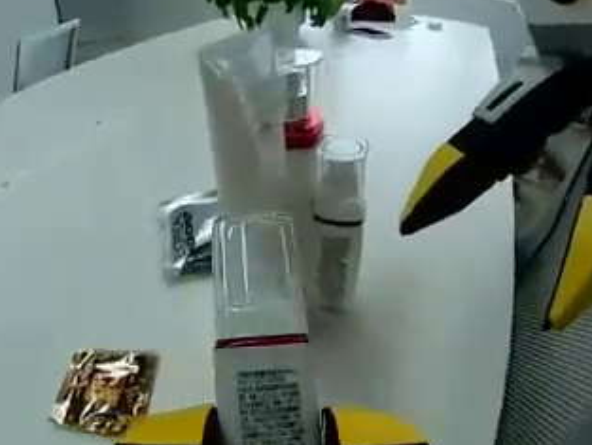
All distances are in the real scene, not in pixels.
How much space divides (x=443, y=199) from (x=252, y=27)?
95.8 cm

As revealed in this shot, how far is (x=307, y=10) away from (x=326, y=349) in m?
1.038

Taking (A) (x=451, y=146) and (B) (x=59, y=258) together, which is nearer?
(A) (x=451, y=146)

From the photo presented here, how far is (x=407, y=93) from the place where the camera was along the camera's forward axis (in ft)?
2.170

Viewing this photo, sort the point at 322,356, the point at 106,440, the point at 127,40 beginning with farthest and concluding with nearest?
the point at 127,40 → the point at 322,356 → the point at 106,440

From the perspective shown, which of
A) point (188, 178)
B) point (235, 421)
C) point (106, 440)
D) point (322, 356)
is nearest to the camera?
point (235, 421)

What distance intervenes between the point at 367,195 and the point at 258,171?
236 millimetres

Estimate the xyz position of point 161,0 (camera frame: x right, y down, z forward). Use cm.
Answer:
(-96.5, -163.7, 250.0)

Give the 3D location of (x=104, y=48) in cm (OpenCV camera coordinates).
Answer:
(-158.4, -147.4, 285.4)

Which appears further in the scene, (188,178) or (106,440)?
(188,178)

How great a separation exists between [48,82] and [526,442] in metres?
1.229

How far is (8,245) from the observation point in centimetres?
33.7

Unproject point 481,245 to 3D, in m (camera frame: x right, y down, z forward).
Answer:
(0.164, 0.020, 0.326)

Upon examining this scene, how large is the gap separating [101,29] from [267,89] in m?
3.397

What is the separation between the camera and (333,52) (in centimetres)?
93.1

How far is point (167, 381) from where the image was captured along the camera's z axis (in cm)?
22.8

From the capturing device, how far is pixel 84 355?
0.783ft

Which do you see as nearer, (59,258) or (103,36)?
(59,258)

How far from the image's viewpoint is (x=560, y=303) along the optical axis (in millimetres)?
111

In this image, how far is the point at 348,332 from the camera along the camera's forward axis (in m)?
0.260

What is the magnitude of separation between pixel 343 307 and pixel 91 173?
363 mm

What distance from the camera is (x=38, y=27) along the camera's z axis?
2.179m

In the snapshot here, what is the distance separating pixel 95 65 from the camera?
1.010 metres
